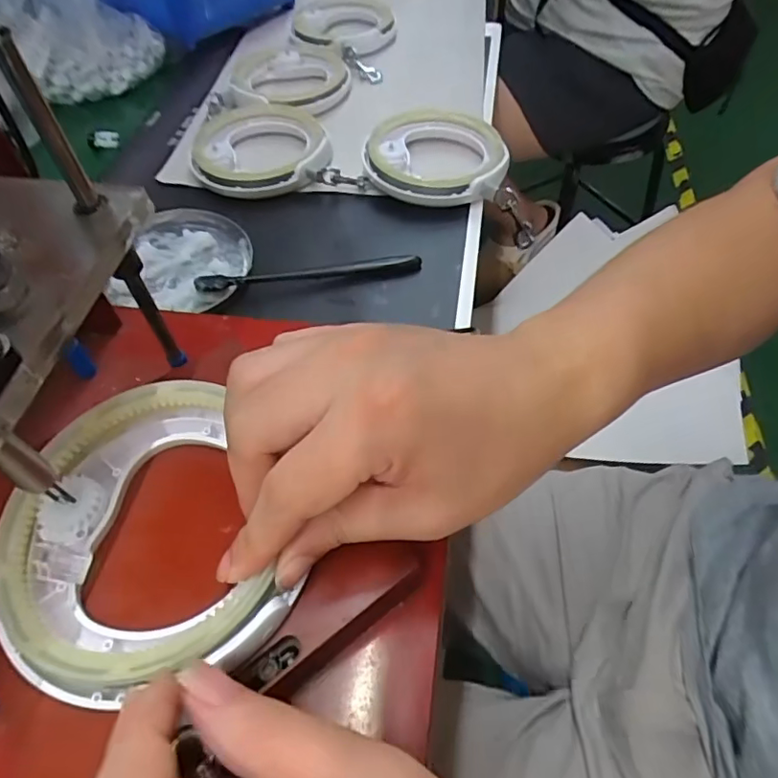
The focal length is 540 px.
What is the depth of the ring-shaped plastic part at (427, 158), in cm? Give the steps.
Opposite edges: (364, 146), (508, 167)
Real size ≈ 13.7 cm
Size in the image = √((508 − 364)² + (167 − 146)²) = 146 px
Distance = focal length × real size ÷ size in the image = 540 × 13.7 ÷ 146 = 50.7 cm
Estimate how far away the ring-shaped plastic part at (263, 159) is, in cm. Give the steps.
Opposite edges: (191, 151), (331, 151)
Real size ≈ 13.5 cm
Size in the image = 331 − 191 = 140 px
Distance = focal length × real size ÷ size in the image = 540 × 13.5 ÷ 140 = 52.1 cm
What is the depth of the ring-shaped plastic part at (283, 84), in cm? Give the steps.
Opposite edges: (233, 70), (351, 87)
Real size ≈ 13.2 cm
Size in the image = √((351 − 233)² + (87 − 70)²) = 119 px
Distance = focal length × real size ÷ size in the image = 540 × 13.2 ÷ 119 = 59.9 cm
